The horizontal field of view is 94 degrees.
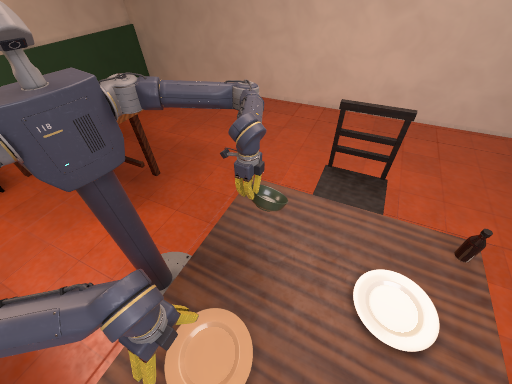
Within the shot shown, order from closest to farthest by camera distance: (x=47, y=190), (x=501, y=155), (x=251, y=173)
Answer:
1. (x=251, y=173)
2. (x=47, y=190)
3. (x=501, y=155)

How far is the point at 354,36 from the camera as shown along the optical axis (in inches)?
114.10

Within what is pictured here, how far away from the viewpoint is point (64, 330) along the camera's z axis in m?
0.334

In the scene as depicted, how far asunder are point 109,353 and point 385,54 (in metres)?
3.838

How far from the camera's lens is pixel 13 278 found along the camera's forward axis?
1.747 meters

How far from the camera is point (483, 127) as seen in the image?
291.8 cm

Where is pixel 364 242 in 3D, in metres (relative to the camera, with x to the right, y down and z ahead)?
(0.450, 0.210, 0.994)

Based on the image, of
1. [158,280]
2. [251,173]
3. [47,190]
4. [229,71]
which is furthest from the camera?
[229,71]

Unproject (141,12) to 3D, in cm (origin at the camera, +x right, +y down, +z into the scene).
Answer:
(-187.5, -294.0, 392.0)

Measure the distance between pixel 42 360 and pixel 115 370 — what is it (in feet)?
3.751

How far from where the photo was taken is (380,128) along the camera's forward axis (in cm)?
311.5

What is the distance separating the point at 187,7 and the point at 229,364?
441.0 cm

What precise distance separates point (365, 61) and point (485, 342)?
3.177m

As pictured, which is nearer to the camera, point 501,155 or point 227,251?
point 227,251

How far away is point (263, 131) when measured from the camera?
2.100 feet

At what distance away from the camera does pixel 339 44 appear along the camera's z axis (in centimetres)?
301.6

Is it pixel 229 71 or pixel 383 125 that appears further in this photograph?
pixel 229 71

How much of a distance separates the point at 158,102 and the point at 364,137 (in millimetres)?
1257

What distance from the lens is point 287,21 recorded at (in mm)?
3103

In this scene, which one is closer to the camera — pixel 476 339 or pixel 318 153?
pixel 476 339

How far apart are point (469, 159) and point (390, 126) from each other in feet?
3.043

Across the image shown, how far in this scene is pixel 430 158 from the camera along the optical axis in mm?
2626

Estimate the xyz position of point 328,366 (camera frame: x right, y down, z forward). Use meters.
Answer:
(0.211, 0.507, 0.695)
